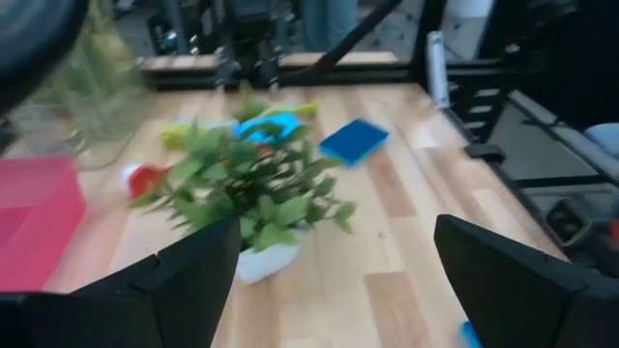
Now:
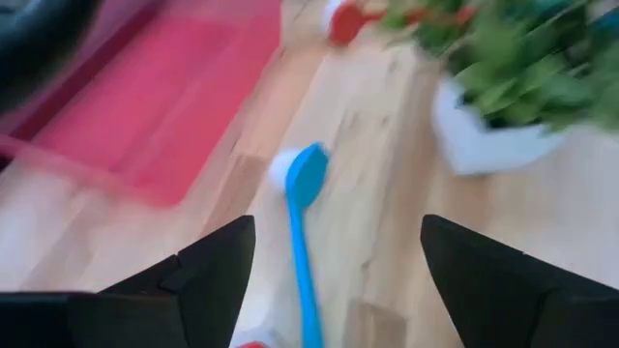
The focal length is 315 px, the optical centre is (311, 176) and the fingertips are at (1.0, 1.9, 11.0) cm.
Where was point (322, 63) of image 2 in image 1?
[126, 222]
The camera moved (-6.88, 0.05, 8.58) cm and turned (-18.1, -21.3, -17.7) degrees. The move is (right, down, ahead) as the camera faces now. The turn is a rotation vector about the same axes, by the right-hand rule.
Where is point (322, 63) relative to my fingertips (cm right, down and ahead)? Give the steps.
In image 1: (126, 222)
Lens distortion: small
Corrected for the turn = (126, 222) rotated by (18.1, 21.3, 17.7) degrees = (267, 87)
Disparity in x = 267 - 322 = -55 px
Pixels from centre = 267 - 311 = -44 px
Depth = (focal length · move right - pixels from centre · move ahead) / disparity = (315 · (-6.88) - (-44) · 8.58) / (-55) = (-2167.2 - (-377.52)) / (-55) = -1789.68 / (-55) = 32.5 cm
Right of the camera = (x - centre x) · depth / focal length = (322 - 311) · 32.5 / 315 = 1.1 cm
Down from the camera = (y - centre y) · depth / focal length = (63 - 176) · 32.5 / 315 = -11.7 cm
From the fingertips = (right, down, depth) - fingertips = (1.1, -11.7, 32.5) - (1.0, 1.9, 11.0) = (0.1, -13.6, 21.5) cm
Between the fingers? no
